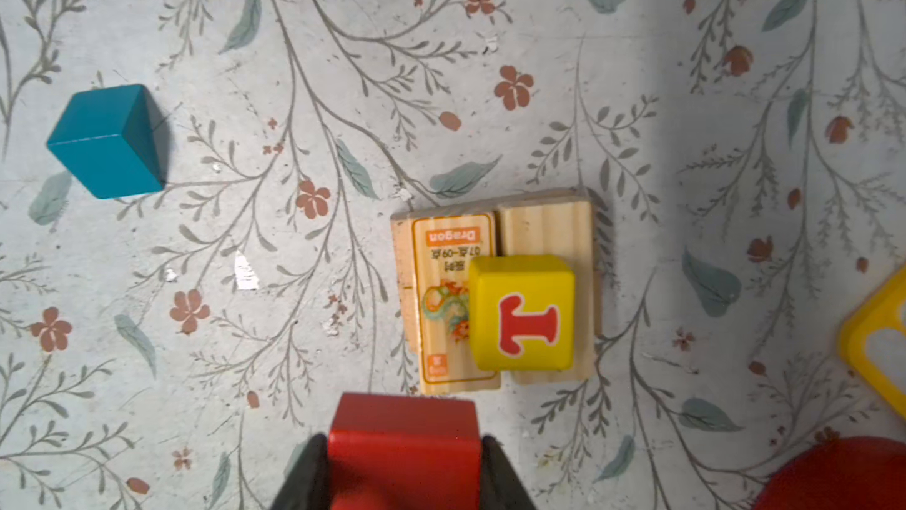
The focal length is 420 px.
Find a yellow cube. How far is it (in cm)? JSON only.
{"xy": [520, 287], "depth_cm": 12.3}
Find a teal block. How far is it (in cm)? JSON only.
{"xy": [103, 144], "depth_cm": 16.0}
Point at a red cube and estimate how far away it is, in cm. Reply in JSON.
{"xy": [403, 445], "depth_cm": 8.2}
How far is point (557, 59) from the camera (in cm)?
17.4
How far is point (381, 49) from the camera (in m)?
0.17
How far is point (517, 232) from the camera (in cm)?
14.1
